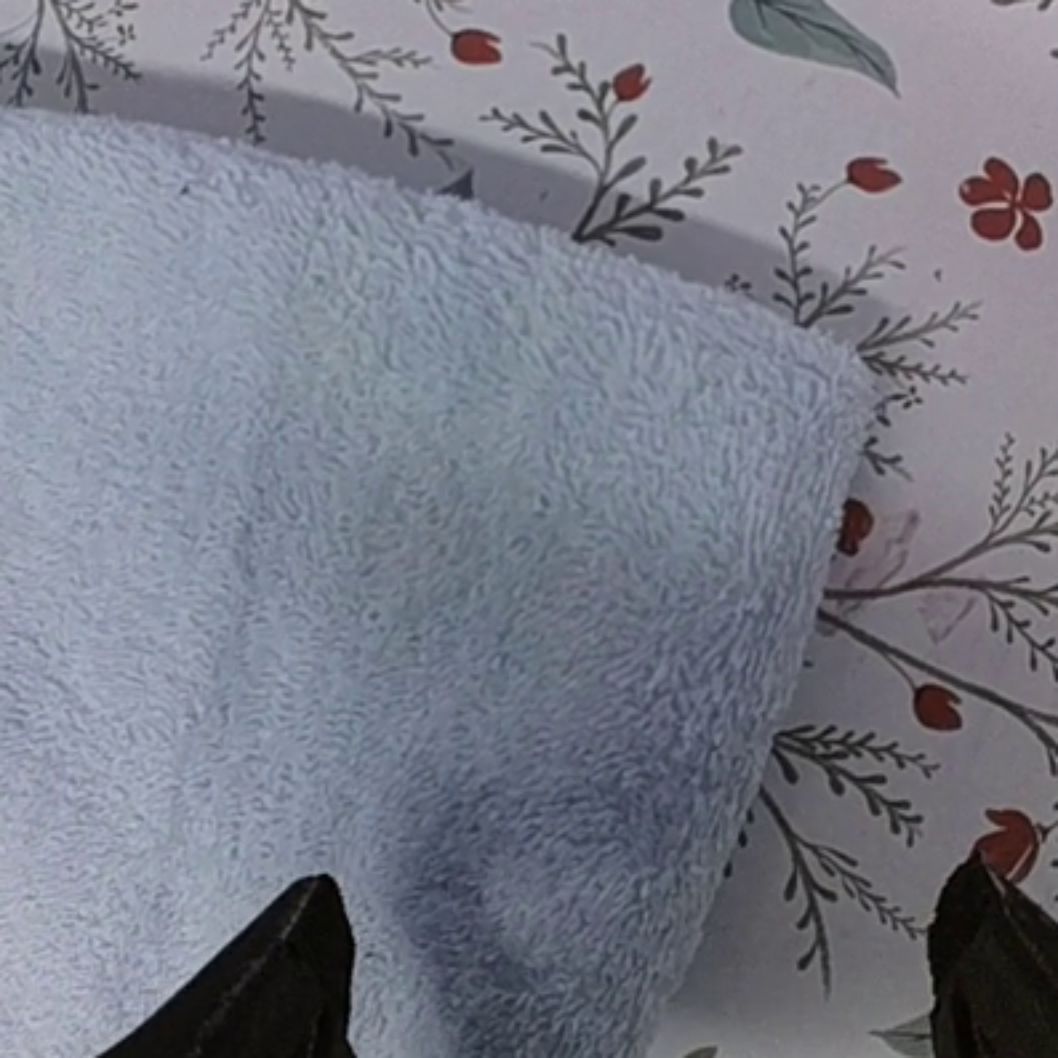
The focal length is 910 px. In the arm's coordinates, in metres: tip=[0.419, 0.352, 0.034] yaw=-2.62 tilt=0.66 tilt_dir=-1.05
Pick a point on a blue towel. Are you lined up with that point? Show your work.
Blue towel: pixel (262, 523)
Where the gripper would land if lowered vertically: (643, 910)
Gap right in the picture ≈ -0.049 m
Gap up in the picture ≈ 0.049 m
Picture right, in the arm's axes = (cos(yaw), sin(yaw)) = (cos(-2.62), sin(-2.62)) = (-0.867, -0.498)
Picture up, in the arm's axes = (-sin(yaw), cos(yaw)) = (0.498, -0.867)
Move = gap right × picture right + gap up × picture up = -0.049 × (-0.867, -0.498) + 0.049 × (0.498, -0.867) = (0.067, -0.018) m
Target = tip + move = (0.419, 0.352) + (0.067, -0.018) = (0.486, 0.334) m
Distance to move = √(0.067² + (-0.018)²) = 0.069 m
Lined up (within 0.02 m)? 0.069 ≥ 0.02, so no
